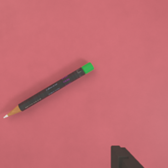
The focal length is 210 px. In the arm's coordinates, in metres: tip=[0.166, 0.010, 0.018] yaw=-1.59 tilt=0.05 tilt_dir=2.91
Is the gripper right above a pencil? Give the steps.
Pencil: at (52, 89)
Where the gripper would land: (55, 112)
Offset right in the picture: about -0.004 m
Offset up in the picture: about 0.031 m
Picture right, in the arm's axes = (cos(yaw), sin(yaw)) = (cos(-1.59), sin(-1.59)) = (-0.019, -1.000)
Picture up, in the arm's axes = (-sin(yaw), cos(yaw)) = (1.000, -0.019)
Move = offset right * picture right + offset up * picture up = -0.004 * (-0.019, -1.000) + 0.031 * (1.000, -0.019) = (0.031, 0.003) m
Goal = tip + move = (0.166, 0.010) + (0.031, 0.003) = (0.197, 0.013) m
Length of the move = sqrt(0.031^2 + 0.003^2) = 0.031 m
Lined up (within 0.02 m)? 0.031 >= 0.02, so no
